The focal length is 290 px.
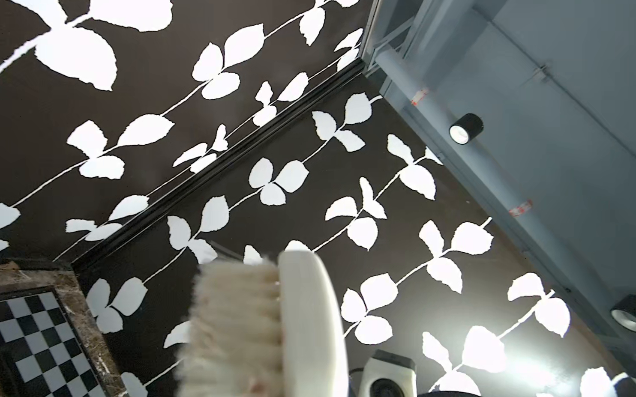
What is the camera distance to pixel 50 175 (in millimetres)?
425

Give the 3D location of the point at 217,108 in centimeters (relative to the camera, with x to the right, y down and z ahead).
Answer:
(-21.7, -18.0, 59.4)

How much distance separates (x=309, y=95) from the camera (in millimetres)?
828

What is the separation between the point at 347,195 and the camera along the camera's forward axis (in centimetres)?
79.6

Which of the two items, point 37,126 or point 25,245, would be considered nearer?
point 37,126

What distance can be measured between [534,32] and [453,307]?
2.052 metres

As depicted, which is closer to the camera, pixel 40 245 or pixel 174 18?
pixel 174 18

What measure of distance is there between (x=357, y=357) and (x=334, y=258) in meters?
0.223

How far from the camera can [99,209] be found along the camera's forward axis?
57.8 cm

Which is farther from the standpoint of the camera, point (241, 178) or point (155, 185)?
point (241, 178)

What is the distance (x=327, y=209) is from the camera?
2.565 ft

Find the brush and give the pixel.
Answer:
[265, 350]

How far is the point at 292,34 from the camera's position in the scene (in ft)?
1.885

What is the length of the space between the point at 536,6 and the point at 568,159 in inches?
39.00

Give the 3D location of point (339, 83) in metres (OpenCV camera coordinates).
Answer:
(0.054, -0.315, 0.858)

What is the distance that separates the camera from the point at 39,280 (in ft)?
1.706

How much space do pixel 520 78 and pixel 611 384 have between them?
2031mm

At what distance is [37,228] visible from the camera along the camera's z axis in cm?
49.3
